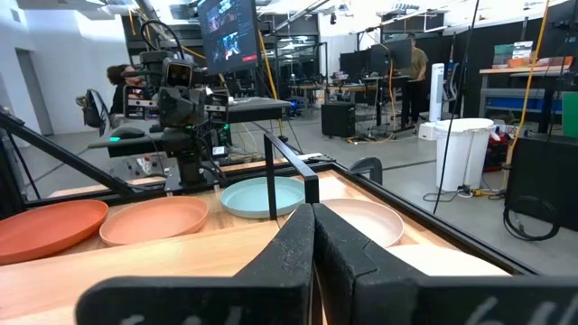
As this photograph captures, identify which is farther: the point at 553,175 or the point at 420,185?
the point at 420,185

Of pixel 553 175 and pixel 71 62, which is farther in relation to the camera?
pixel 71 62

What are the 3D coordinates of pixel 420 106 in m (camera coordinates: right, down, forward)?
(1.771, -0.759, 3.873)

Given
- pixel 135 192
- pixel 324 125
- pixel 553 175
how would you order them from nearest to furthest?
pixel 135 192, pixel 553 175, pixel 324 125

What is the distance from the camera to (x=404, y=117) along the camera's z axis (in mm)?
3832

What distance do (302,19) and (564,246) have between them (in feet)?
14.21

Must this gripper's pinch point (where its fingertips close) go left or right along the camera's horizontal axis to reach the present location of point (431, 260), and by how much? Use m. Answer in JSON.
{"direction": "right", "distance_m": 0.177}

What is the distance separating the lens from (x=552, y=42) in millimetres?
2128

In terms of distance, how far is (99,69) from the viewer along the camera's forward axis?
14.749 feet

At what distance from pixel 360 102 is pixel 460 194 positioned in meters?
2.30

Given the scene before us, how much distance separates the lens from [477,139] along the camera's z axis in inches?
86.35

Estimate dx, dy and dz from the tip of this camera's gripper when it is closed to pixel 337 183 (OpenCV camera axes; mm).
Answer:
(103, 27, 559)

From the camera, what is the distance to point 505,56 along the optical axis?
10.950ft

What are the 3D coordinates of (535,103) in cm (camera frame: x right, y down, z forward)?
(233.9, -57.2, 272.6)

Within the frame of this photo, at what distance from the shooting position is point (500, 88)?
335.2 cm

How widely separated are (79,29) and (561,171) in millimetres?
5743

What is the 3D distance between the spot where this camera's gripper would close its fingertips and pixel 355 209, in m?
0.45

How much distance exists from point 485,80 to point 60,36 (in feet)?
19.16

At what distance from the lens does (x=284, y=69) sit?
4805mm

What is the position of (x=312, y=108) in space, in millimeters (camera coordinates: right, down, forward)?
(441, -956, 5065)

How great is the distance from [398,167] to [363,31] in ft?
8.62

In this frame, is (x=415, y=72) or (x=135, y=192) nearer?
(x=135, y=192)

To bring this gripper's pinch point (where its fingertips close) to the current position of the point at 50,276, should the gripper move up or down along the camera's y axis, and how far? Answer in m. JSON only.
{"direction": "down", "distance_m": 0.115}

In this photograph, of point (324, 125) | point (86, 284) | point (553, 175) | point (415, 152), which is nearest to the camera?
point (86, 284)

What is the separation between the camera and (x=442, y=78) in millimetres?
3530

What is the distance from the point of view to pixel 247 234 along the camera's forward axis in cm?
39.8

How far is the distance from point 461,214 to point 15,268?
7.153 ft
